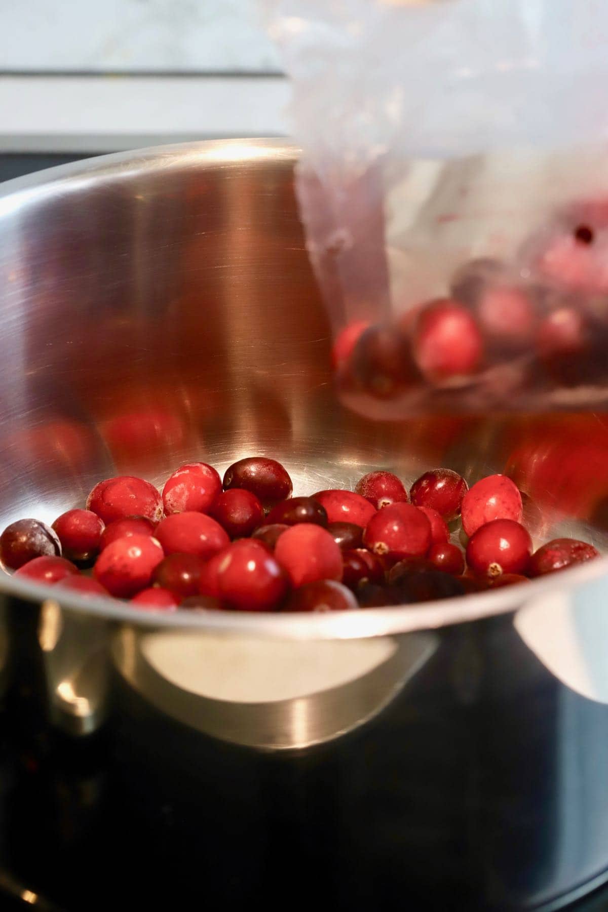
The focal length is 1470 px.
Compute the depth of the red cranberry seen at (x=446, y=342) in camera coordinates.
315 mm.
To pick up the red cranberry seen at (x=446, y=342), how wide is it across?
15 mm.
